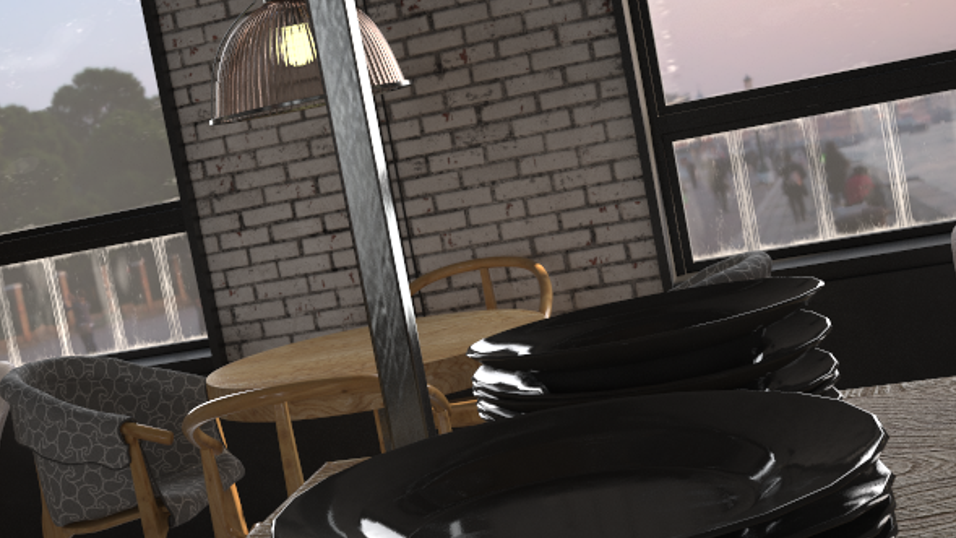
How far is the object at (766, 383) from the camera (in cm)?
106.3
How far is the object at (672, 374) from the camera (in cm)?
106.1
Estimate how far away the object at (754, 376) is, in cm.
106.1
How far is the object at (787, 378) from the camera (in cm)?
106.2
